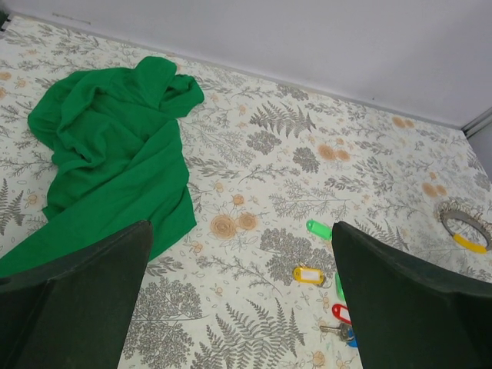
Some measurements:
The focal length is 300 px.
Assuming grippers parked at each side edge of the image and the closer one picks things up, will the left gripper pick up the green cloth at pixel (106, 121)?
yes

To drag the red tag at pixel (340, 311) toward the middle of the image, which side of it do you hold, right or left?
left

